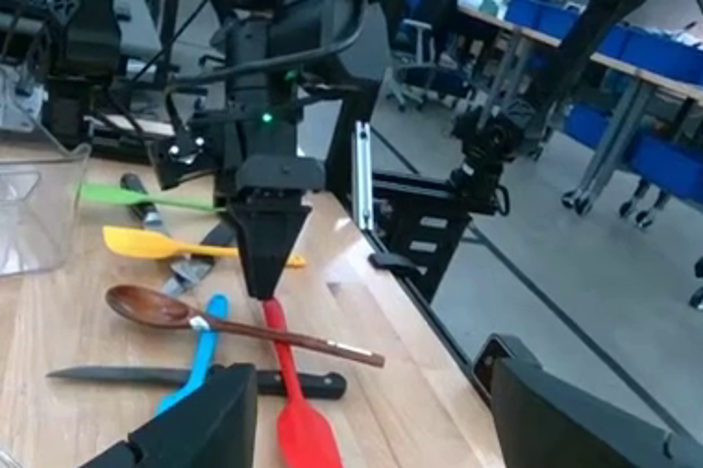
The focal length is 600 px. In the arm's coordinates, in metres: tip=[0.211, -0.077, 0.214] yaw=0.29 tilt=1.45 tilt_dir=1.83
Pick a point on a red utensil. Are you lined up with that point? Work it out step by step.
Red utensil: at (302, 426)
Where the gripper would land if lowered straight down: below the image
Offset right in the image ≈ 0.036 m
Offset up in the image ≈ 0.221 m
Image right, in the arm's axes = (cos(yaw), sin(yaw)) = (cos(0.29), sin(0.29)) = (0.958, 0.286)
Image up, in the arm's axes = (-sin(yaw), cos(yaw)) = (-0.286, 0.958)
Move = offset right × image right + offset up × image up = 0.036 × (0.958, 0.286) + 0.221 × (-0.286, 0.958) = (-0.029, 0.222) m
New position = tip + move = (0.211, -0.077) + (-0.029, 0.222) = (0.182, 0.145) m
Length of the move = √((-0.029)² + 0.222²) = 0.224 m
Lined up (within 0.02 m)? 0.224 ≥ 0.02, so no
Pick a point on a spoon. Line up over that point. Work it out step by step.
Spoon: at (137, 304)
Where the gripper would land if lowered straight down: below the image
Offset right in the image ≈ -0.100 m
Offset up in the image ≈ 0.315 m
Image right, in the arm's axes = (cos(yaw), sin(yaw)) = (cos(0.29), sin(0.29)) = (0.958, 0.286)
Image up, in the arm's axes = (-sin(yaw), cos(yaw)) = (-0.286, 0.958)
Move = offset right × image right + offset up × image up = -0.100 × (0.958, 0.286) + 0.315 × (-0.286, 0.958) = (-0.186, 0.273) m
New position = tip + move = (0.211, -0.077) + (-0.186, 0.273) = (0.025, 0.196) m
Length of the move = √((-0.186)² + 0.273²) = 0.330 m
Already lined up (within 0.02 m)? 0.330 ≥ 0.02, so no
